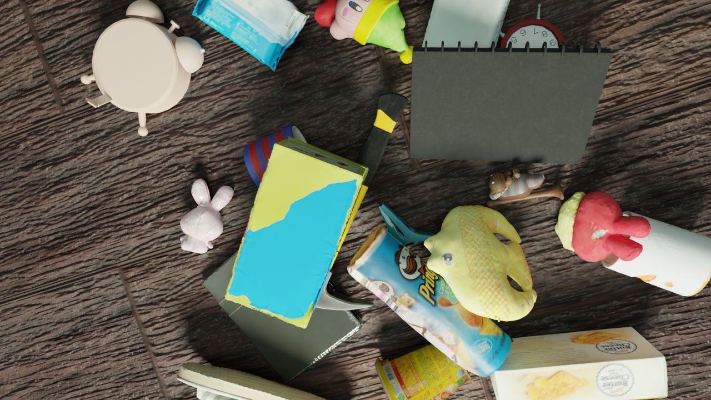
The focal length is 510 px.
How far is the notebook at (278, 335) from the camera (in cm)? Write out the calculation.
Edges: (233, 253), (322, 358)
Real size parallel to the image plane ≈ 20.8 cm
Apparent size = √((322 - 233)² + (358 - 253)²) = 138 px
Depth = focal length · real size / apparent size = 510 · 20.8 / 138 = 76.9 cm
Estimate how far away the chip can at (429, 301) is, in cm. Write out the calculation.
Edges: (361, 246), (500, 367)
Real size parallel to the image plane ≈ 24.3 cm
Apparent size = √((500 - 361)² + (367 - 246)²) = 184 px
Depth = focal length · real size / apparent size = 510 · 24.3 / 184 = 67.4 cm
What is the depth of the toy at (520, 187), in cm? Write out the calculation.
Edges: (489, 189), (560, 182)
Real size parallel to the image plane ≈ 9.8 cm
Apparent size = √((560 - 489)² + (189 - 182)²) = 71 px
Depth = focal length · real size / apparent size = 510 · 9.8 / 71 = 70.4 cm
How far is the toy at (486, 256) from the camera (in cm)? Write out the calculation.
Edges: (444, 218), (529, 313)
Real size parallel to the image plane ≈ 16.6 cm
Apparent size = √((529 - 444)² + (313 - 218)²) = 127 px
Depth = focal length · real size / apparent size = 510 · 16.6 / 127 = 66.7 cm
